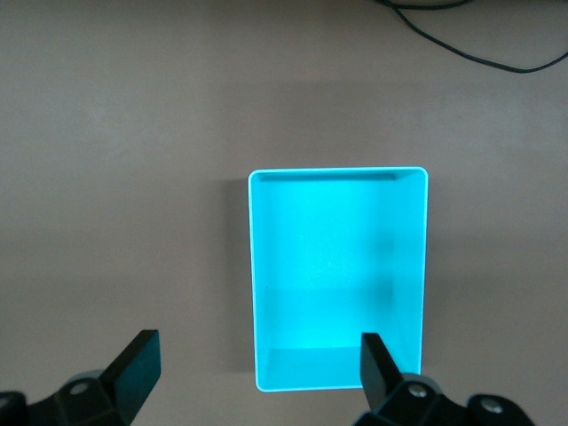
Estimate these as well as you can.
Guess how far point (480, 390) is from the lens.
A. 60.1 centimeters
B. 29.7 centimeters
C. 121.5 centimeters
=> A
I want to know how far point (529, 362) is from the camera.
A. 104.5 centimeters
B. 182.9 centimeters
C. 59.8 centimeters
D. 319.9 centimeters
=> C
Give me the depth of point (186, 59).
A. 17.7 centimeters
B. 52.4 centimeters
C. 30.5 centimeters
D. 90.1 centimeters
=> B
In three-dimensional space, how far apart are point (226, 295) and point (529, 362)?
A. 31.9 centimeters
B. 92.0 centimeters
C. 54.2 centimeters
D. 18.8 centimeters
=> C
